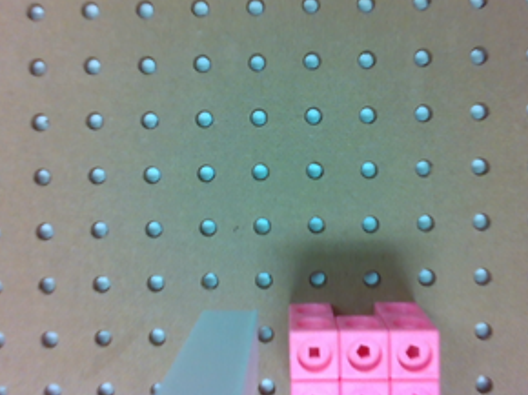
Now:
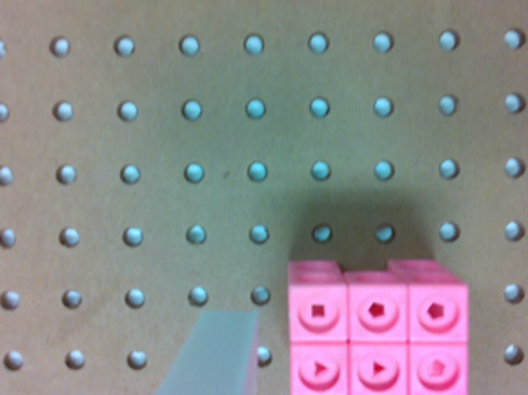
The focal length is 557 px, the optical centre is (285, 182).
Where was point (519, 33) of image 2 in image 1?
[484, 108]
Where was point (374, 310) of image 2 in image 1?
[361, 351]
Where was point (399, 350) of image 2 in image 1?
[382, 386]
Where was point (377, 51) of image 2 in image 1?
[363, 122]
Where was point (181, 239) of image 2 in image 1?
[197, 285]
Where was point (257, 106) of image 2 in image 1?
[262, 169]
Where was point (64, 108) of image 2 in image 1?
[97, 174]
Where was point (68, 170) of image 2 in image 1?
[101, 225]
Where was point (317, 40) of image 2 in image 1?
[312, 113]
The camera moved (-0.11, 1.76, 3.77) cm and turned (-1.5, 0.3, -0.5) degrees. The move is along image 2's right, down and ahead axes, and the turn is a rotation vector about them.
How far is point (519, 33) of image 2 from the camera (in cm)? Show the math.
Same point in image 1: (484, 108)
Lens distortion: small
Corrected for the turn = (484, 108) rotated by (1.5, -0.3, 0.5) degrees = (482, 95)
Disparity in y = 95 − 33 = 62 px
Pixels from centre = 95 − 182 = -87 px
Depth = (focal length × move down − pixels from centre × move ahead) ÷ disparity = (557 × 1.76 − (-87) × 3.77) ÷ 62 = (980.32 − (-327.99)) ÷ 62 = 1308.31 ÷ 62 = 21.1 cm
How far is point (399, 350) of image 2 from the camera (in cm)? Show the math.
Same point in image 1: (382, 386)
Lens distortion: small
Corrected for the turn = (382, 386) rotated by (1.5, -0.3, 0.5) degrees = (376, 370)
Disparity in x = 376 − 399 = -23 px
Pixels from centre = 376 − 285 = 91 px
Depth = (focal length × move right − pixels from centre × move ahead) ÷ disparity = (557 × (-0.11) − 91 × 3.77) ÷ (-23) = (-61.27 − 343.07) ÷ (-23) = -404.34 ÷ (-23) = 17.6 cm
